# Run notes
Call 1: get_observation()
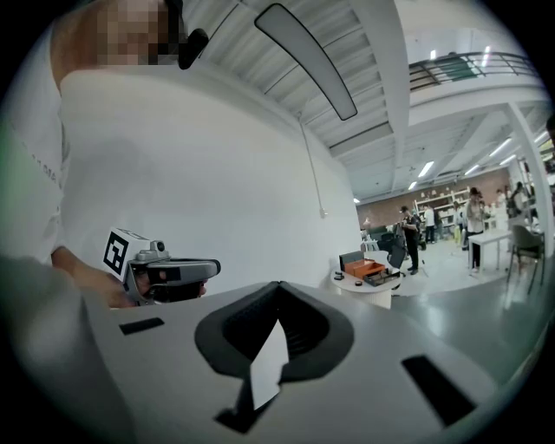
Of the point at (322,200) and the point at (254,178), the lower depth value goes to the point at (254,178).
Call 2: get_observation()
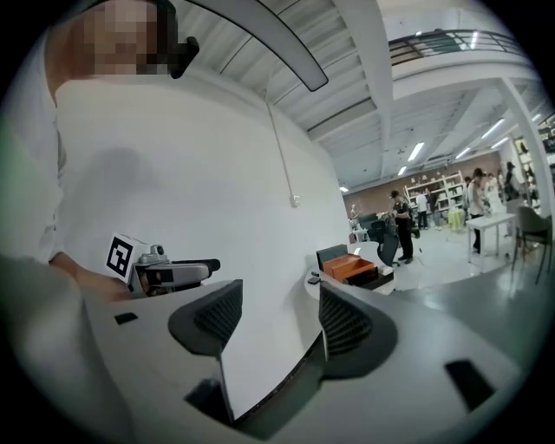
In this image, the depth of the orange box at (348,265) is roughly 0.794 m.
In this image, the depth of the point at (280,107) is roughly 1.323 m.
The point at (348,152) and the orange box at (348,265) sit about 3.039 m from each other.
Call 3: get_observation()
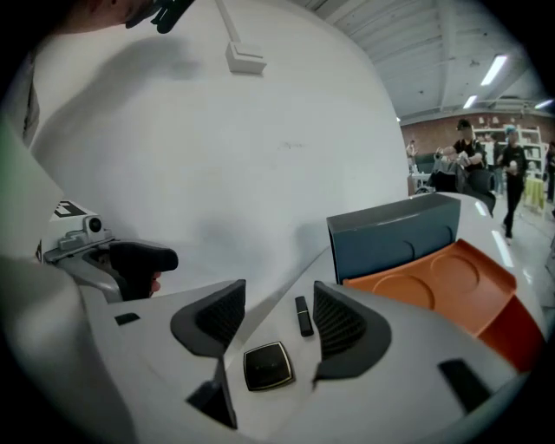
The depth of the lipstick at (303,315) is 0.197 m.
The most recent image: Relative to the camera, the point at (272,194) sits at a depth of 0.286 m.
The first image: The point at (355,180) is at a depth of 3.748 m.
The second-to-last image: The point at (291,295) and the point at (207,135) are 1.131 m apart.
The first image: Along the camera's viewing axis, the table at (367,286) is 0.714 m out.
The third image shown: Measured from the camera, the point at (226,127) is 0.220 m away.
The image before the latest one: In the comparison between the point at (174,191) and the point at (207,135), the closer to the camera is the point at (174,191).
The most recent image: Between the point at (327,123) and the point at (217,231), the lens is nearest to the point at (217,231).
